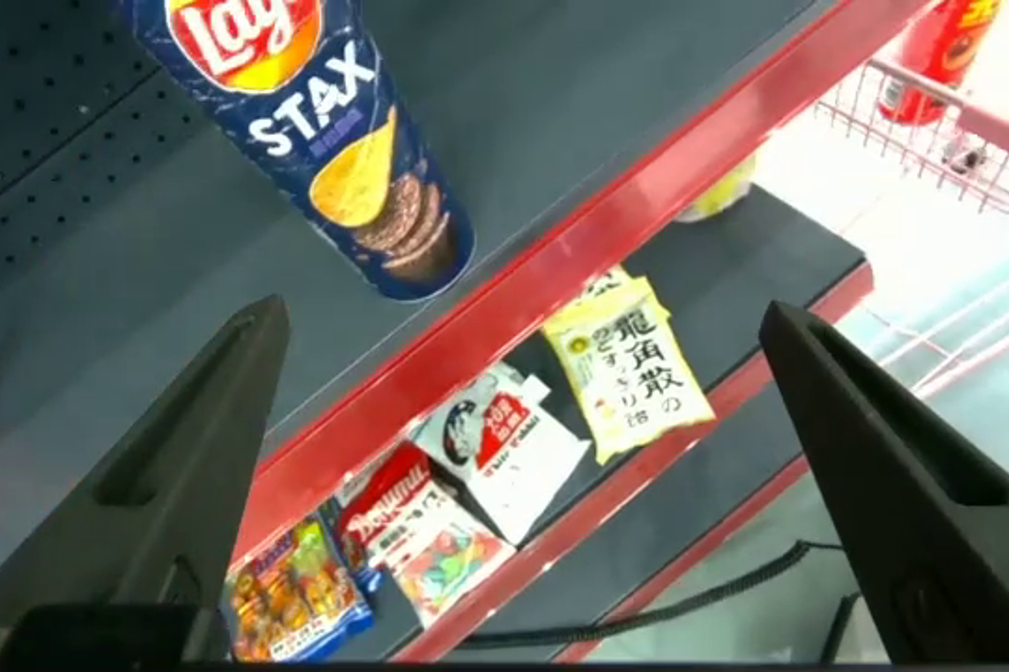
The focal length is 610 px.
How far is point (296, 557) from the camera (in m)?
0.696
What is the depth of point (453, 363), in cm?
32.0
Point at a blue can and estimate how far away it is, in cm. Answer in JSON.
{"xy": [326, 139], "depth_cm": 22.0}
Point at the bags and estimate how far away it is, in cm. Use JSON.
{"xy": [636, 364], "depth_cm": 67.4}
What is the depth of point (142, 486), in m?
0.080
